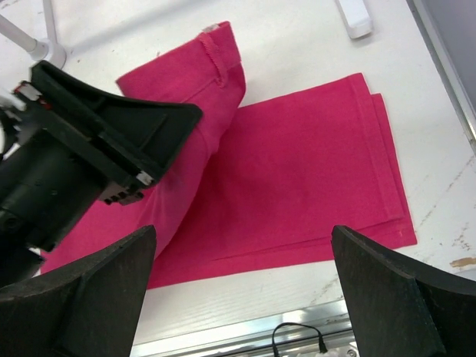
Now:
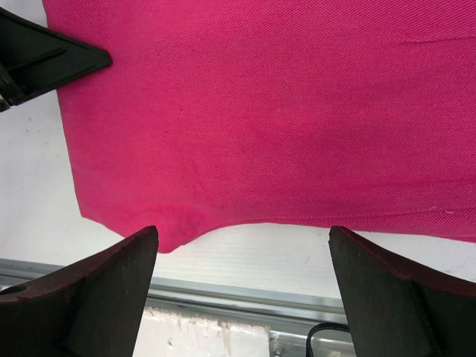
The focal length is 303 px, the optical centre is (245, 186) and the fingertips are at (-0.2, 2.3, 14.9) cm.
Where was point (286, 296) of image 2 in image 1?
[259, 325]
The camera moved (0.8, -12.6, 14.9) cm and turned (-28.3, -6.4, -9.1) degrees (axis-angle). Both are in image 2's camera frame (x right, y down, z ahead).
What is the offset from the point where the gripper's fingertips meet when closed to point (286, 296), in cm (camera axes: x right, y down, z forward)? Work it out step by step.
In image 1: (259, 325)
Lens distortion: small
Without the rotation = (259, 325) rotated by (28.3, 6.4, 9.1) degrees = (282, 171)
Shift in y = 171 − 296 = -125 px
Pixels from centre = 171 − 186 = -15 px
Depth = (focal length × move down − pixels from centre × move ahead) ÷ shift = (303 × (-12.6) − (-15) × 14.9) ÷ (-125) = (-3817.8 − (-223.5)) ÷ (-125) = -3594.3 ÷ (-125) = 28.8 cm
Right of the camera = (x − centre x) × depth ÷ focal length = (286 − 245) × 28.8 ÷ 303 = 3.9 cm
Down from the camera = (y − centre y) × depth ÷ focal length = (296 − 186) × 28.8 ÷ 303 = 10.5 cm
From the fingertips = (right, down, depth) − fingertips = (3.9, 10.5, 28.8) − (-0.2, 2.3, 14.9) = (4.1, 8.2, 13.9) cm
Would the fingertips close on that exact spot? no
